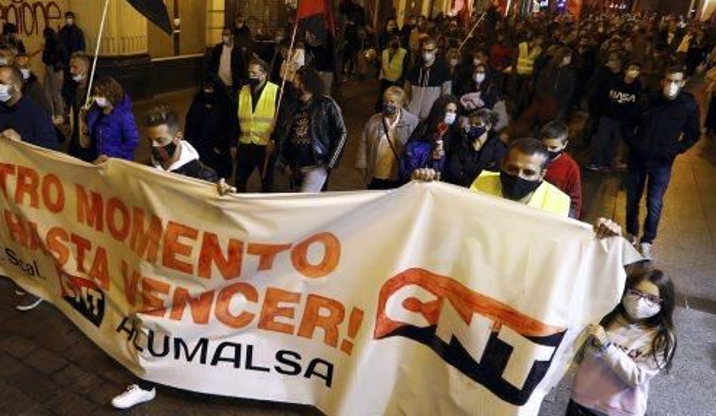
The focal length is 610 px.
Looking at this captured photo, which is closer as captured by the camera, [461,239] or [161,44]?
[461,239]

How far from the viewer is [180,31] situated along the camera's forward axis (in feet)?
50.0

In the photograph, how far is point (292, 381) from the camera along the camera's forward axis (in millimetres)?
3758

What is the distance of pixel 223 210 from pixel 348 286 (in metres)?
0.84

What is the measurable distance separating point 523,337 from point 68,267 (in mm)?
3050

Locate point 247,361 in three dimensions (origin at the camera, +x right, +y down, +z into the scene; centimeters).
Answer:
(-69, 96, 372)

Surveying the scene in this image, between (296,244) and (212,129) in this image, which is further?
(212,129)

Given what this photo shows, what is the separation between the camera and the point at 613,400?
305 centimetres

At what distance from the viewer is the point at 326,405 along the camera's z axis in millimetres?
3716

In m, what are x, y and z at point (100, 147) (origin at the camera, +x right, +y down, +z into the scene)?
(-2.32, -0.55, 5.28)

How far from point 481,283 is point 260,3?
54.4 feet

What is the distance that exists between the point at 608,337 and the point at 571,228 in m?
0.52

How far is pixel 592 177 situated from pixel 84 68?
7673 millimetres

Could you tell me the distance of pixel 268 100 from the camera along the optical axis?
639 cm

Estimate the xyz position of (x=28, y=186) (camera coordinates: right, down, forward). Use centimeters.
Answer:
(-239, -16, 418)

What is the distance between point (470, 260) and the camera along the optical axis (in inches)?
126

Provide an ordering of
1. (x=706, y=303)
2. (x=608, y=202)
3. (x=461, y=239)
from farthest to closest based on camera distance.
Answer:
(x=608, y=202) → (x=706, y=303) → (x=461, y=239)

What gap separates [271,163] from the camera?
6455 millimetres

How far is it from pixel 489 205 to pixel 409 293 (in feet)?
2.13

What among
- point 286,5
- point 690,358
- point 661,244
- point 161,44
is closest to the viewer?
point 690,358

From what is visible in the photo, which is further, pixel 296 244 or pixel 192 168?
pixel 192 168

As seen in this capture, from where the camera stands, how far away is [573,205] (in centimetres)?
489

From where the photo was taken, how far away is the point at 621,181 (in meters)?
10.1
